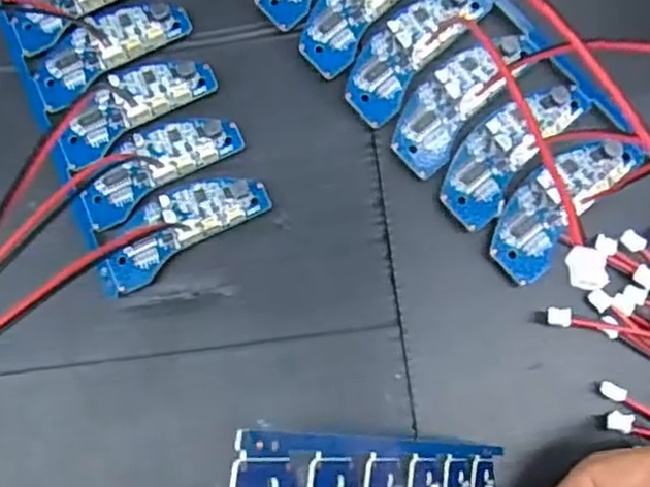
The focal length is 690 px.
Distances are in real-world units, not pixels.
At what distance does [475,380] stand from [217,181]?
121 mm

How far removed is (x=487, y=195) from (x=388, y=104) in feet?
0.16

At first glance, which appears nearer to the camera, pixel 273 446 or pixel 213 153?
pixel 273 446

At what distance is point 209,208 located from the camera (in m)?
0.26

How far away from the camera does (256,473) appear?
11.4 centimetres

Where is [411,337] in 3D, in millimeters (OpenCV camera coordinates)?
(31, 35, 254)

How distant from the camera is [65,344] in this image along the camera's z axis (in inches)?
9.90

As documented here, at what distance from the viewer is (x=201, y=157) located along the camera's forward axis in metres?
0.26

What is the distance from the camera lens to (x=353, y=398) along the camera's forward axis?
25.0cm

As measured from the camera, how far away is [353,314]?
25.7 cm

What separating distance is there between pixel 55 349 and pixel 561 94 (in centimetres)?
20.9

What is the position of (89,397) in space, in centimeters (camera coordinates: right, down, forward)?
(-8.9, 5.8, 24.9)

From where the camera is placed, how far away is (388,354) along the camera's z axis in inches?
9.94

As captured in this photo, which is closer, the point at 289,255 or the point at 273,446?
the point at 273,446

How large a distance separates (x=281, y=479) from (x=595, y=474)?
0.423 feet

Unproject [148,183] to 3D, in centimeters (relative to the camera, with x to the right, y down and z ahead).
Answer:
(-6.7, -2.3, 25.9)

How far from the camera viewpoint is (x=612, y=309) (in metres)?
0.25

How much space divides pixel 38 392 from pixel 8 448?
0.03m

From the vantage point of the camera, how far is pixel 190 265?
0.847 ft

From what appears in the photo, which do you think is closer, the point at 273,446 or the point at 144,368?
the point at 273,446

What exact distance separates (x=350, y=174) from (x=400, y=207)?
0.075ft
